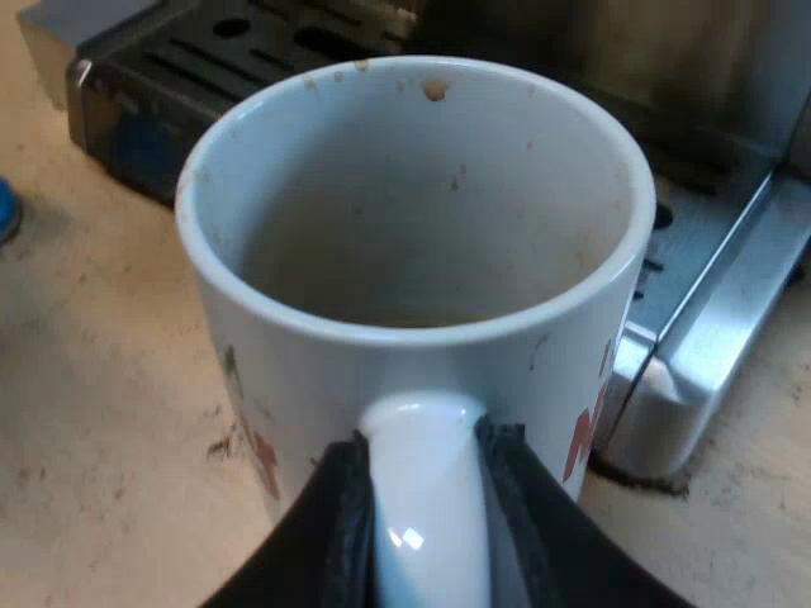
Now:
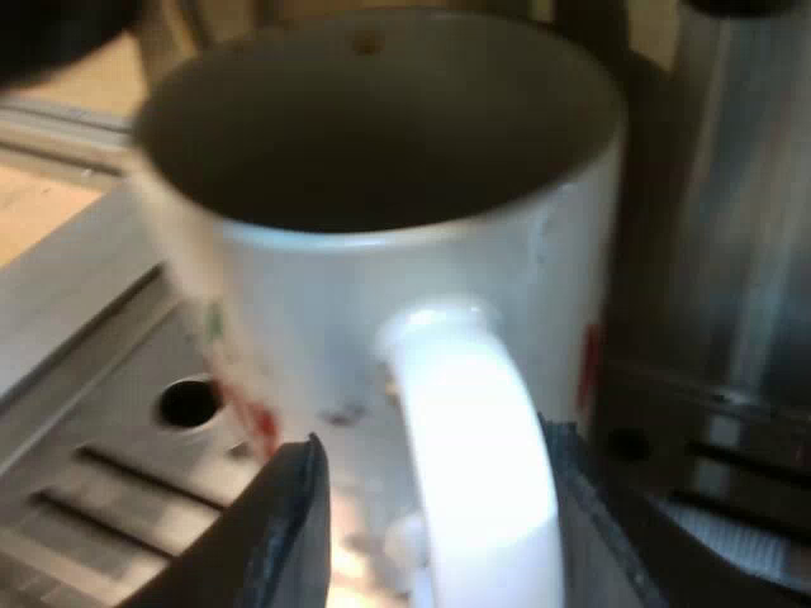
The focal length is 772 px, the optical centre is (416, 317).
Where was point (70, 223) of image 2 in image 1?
out of view
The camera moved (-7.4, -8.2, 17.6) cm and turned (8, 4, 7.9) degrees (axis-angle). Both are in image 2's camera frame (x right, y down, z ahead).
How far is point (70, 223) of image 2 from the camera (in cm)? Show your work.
Match in image 1: out of view, so can't triangulate
Depth by eye ~ 30.5 cm
